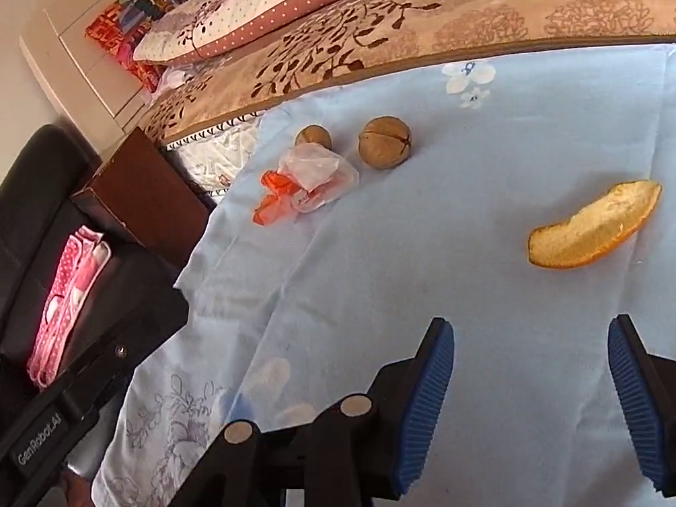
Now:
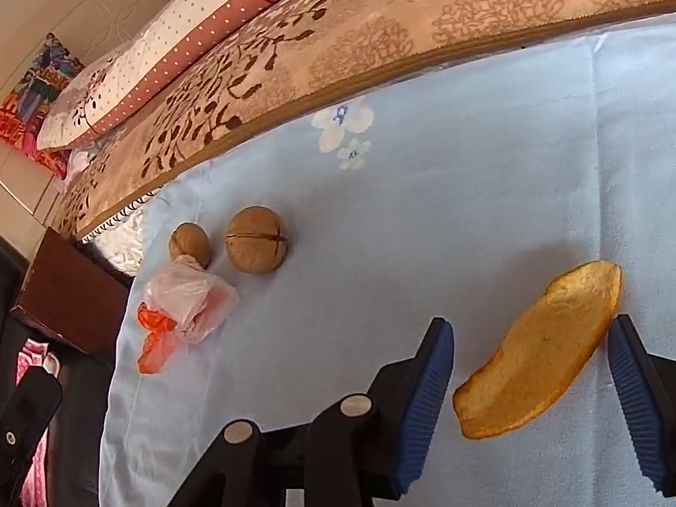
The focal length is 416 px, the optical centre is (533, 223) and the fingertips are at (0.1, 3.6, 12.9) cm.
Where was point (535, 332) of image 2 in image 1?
[594, 214]
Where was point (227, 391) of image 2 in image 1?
[326, 251]
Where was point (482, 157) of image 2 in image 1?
[574, 113]
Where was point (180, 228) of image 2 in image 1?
[308, 128]
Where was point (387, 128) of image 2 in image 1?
[504, 84]
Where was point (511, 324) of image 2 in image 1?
[579, 208]
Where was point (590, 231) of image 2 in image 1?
[643, 168]
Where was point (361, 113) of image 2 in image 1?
[485, 70]
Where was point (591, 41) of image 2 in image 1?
[667, 48]
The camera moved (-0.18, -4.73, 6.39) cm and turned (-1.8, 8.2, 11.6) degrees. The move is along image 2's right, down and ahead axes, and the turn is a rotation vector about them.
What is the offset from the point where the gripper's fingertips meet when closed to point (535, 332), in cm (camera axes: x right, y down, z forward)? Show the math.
Same point in image 1: (594, 214)
Lens distortion: small
Without the rotation = (594, 214) rotated by (1.8, -8.2, -11.6) degrees = (530, 195)
Parallax in y = 195 - 332 = -137 px
Pixels from centre = 195 - 223 = -28 px
Depth = (focal length * move down - pixels from centre * move ahead) / parallax = (416 * (-4.73) - (-28) * 6.39) / (-137) = (-1967.68 - (-178.92)) / (-137) = -1788.76 / (-137) = 13.1 cm
Right of the camera = (x - centre x) * depth / focal length = (535 - 533) * 13.1 / 416 = 0.1 cm
Down from the camera = (y - centre y) * depth / focal length = (332 - 223) * 13.1 / 416 = 3.4 cm
From the fingertips = (right, down, depth) - fingertips = (0.1, 3.4, 13.1) - (0.1, 3.6, 12.9) = (0.0, -0.2, 0.2) cm
Between the fingers? yes
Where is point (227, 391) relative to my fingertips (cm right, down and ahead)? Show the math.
Same point in image 1: (326, 251)
Lens distortion: too large to triangulate
Depth ≈ 15.4 cm
Right of the camera ≈ -15.4 cm
Down from the camera ≈ 8.4 cm
From the fingertips = (right, down, depth) - fingertips = (-15.4, 8.4, 15.4) - (0.1, 3.6, 12.9) = (-15.5, 4.8, 2.5) cm
Between the fingers? no
